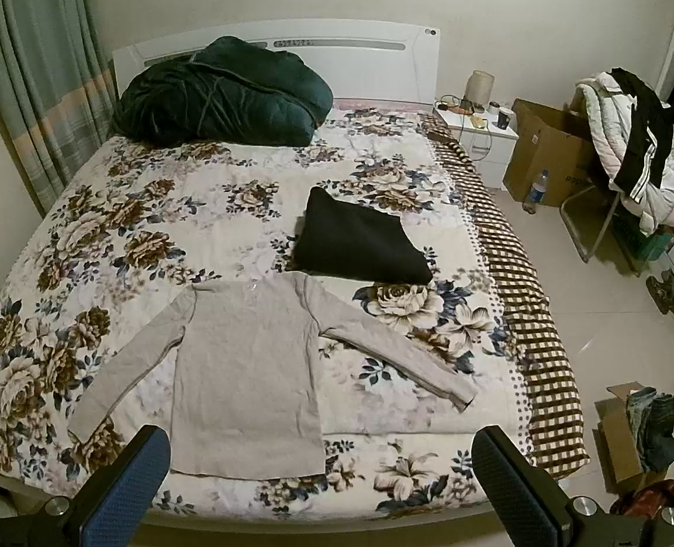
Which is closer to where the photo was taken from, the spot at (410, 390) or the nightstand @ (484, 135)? The spot at (410, 390).
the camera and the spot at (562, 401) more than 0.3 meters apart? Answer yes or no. Yes.
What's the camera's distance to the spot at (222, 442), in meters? 0.68 meters.
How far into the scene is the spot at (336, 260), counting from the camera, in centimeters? 95 centimeters.
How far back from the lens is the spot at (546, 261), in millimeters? 1879 millimeters.
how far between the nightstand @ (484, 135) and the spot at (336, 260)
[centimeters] 152 centimeters.
